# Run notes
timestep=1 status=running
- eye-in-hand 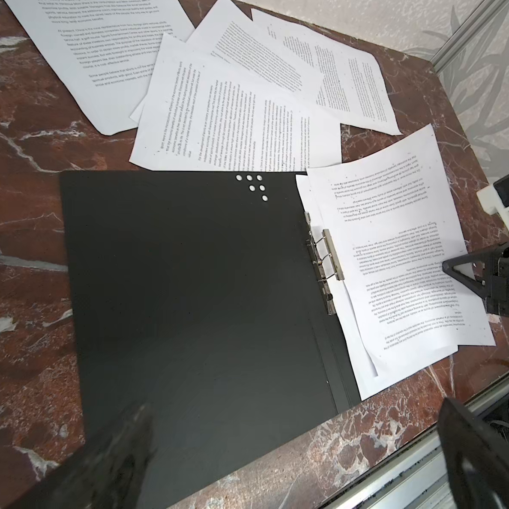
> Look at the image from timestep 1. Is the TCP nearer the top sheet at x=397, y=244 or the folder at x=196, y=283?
folder
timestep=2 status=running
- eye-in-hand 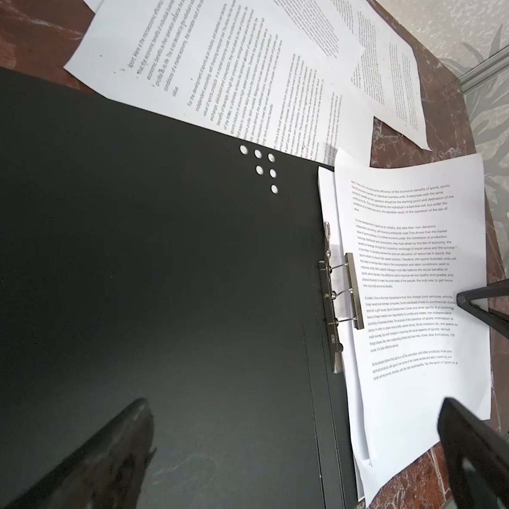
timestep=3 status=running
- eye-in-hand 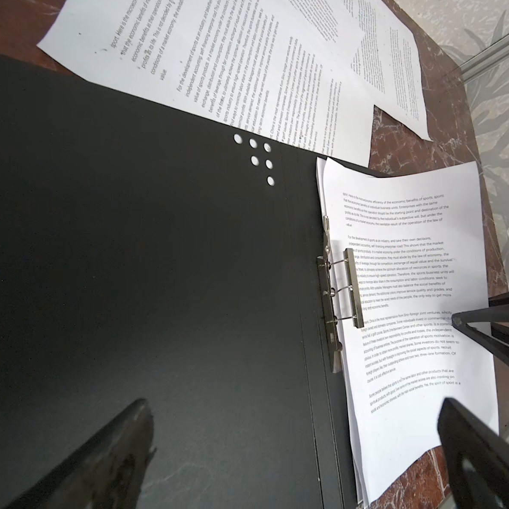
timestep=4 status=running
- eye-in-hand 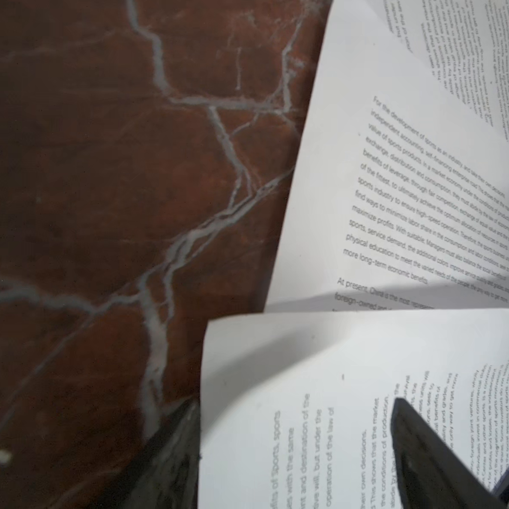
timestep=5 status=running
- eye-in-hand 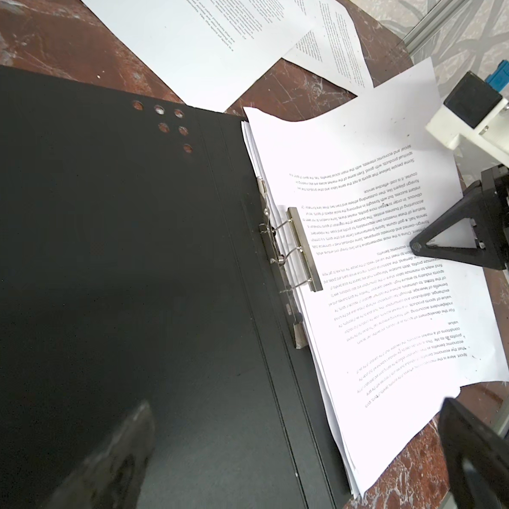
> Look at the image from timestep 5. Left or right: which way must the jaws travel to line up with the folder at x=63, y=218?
left
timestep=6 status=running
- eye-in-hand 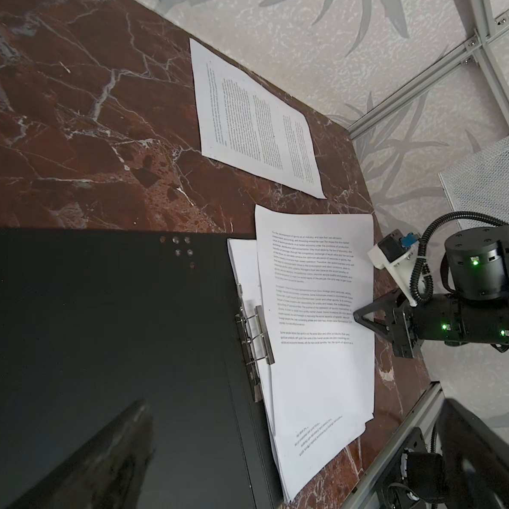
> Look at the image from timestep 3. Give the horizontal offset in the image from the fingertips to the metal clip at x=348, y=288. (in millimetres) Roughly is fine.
51 to the right
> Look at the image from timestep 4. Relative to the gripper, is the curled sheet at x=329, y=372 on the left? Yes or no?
No.
